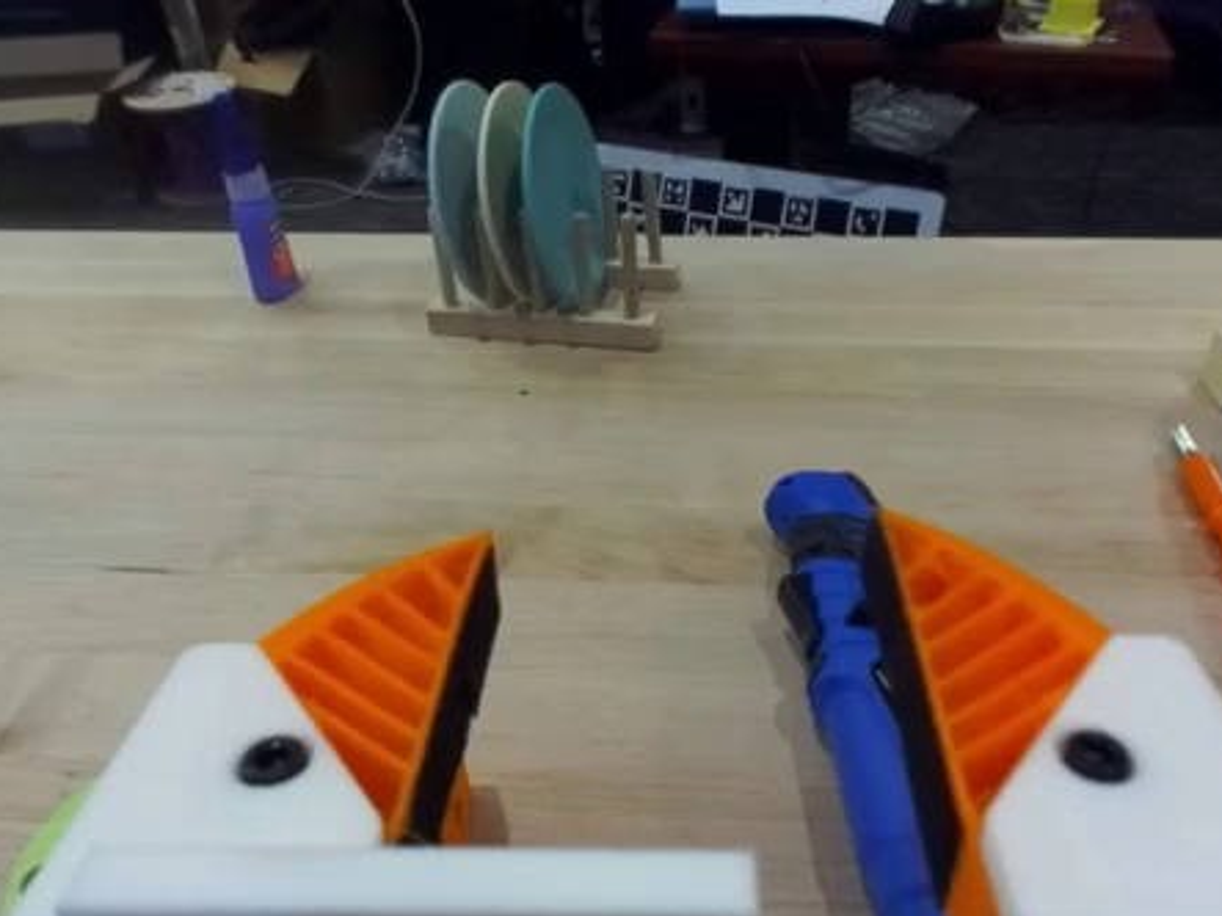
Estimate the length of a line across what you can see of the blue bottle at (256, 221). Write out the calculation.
True size ≈ 11.5 cm
Endpoints: (217, 94), (281, 300)
Size in the image = √((281 - 217)² + (300 - 94)²) = 216 px
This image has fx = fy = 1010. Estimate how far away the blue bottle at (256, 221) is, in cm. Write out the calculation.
Distance from the camera = focal length × true size / size in the image = 1010 × 11.5 / 216 = 53.8 cm
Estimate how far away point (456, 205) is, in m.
0.50
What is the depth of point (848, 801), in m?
0.29
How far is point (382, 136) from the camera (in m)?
3.28
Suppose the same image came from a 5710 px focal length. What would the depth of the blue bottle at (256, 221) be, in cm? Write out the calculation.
Distance from the camera = focal length × true size / size in the image = 5710 × 11.5 / 216 = 304.0 cm
